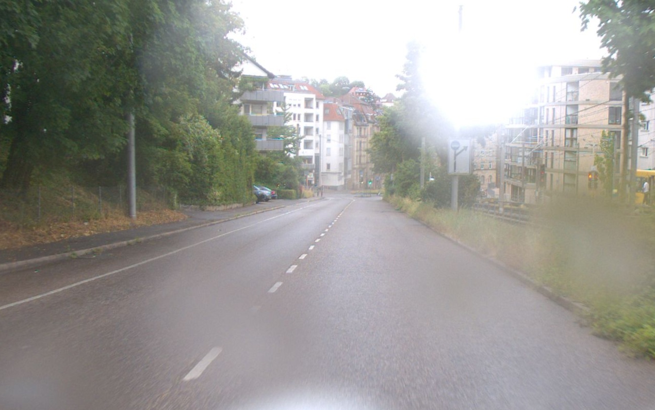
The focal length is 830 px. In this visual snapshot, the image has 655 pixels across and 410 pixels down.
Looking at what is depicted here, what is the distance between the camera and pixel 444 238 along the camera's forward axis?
27454 mm

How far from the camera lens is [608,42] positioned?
12.2 meters

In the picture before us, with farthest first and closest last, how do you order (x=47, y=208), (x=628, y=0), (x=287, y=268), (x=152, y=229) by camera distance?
(x=152, y=229) > (x=47, y=208) > (x=287, y=268) > (x=628, y=0)

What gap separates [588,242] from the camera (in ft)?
44.7

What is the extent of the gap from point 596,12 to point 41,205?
18.5 m

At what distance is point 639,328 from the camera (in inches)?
333

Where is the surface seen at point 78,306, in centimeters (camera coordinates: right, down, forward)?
(-330, 128, 1143)

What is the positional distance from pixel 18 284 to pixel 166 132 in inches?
703

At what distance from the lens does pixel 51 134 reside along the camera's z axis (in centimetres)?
2413

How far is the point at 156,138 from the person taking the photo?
33.7 m

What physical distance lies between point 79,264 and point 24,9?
504 cm

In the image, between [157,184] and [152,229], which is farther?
[157,184]

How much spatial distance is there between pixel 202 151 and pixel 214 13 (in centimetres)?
1196

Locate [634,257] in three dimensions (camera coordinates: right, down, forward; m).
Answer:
(3.93, 0.65, 10.41)

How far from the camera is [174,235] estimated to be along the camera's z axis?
27022 mm

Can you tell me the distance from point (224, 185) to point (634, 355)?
4272 cm

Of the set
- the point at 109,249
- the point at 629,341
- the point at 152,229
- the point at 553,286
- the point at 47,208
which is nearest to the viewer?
the point at 629,341

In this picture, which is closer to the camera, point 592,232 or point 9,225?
point 592,232

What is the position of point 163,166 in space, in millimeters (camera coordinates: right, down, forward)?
(-6384, -1464, 33296)

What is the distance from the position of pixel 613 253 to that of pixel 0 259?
12.2 metres

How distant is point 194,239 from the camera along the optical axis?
981 inches

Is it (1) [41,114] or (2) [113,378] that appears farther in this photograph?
(1) [41,114]

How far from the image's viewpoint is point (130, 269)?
16.4 meters
